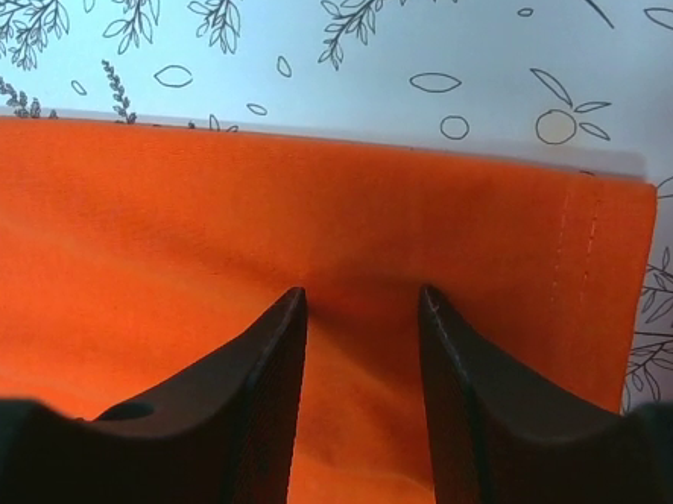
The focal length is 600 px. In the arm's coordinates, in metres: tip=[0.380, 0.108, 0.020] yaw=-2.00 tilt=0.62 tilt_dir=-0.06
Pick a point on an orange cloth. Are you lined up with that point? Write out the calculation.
Orange cloth: pixel (67, 261)
Where the gripper would land if lowered straight down: (367, 291)
Offset right in the image ≈ -0.091 m
Offset up in the image ≈ 0.000 m
Image right, in the arm's axes = (cos(yaw), sin(yaw)) = (cos(-2.00), sin(-2.00)) = (-0.416, -0.909)
Image up, in the arm's axes = (-sin(yaw), cos(yaw)) = (0.909, -0.416)
Move = offset right * image right + offset up * image up = -0.091 * (-0.416, -0.909) + 0.000 * (0.909, -0.416) = (0.038, 0.083) m
Goal = tip + move = (0.380, 0.108) + (0.038, 0.083) = (0.418, 0.191) m
Length of the move = sqrt(0.038^2 + 0.083^2) = 0.091 m
Lined up (within 0.02 m)? 0.091 >= 0.02, so no
